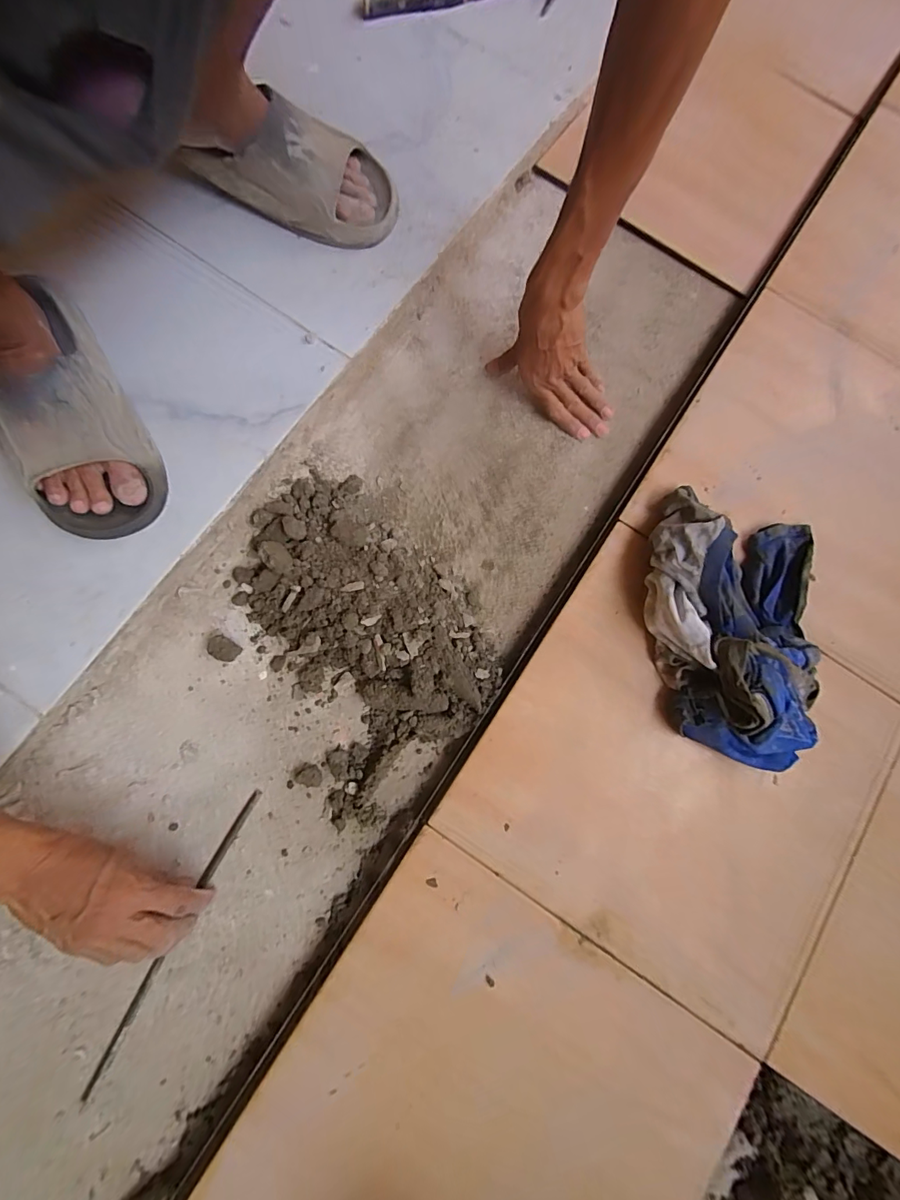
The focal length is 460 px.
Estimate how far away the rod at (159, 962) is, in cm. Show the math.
Endpoints: (257, 790), (81, 1101)
True span: about 36.1 cm
Span in the image = sqrt((257 - 81)^2 + (1101 - 790)^2) = 357 px
Depth = focal length * true span / span in the image = 460 * 36.1 / 357 = 46.5 cm
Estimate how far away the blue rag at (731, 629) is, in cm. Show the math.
Endpoints: (678, 488), (785, 770)
True span: about 32.6 cm
Span in the image = sqrt((785 - 678)^2 + (770 - 488)^2) = 302 px
Depth = focal length * true span / span in the image = 460 * 32.6 / 302 = 49.7 cm
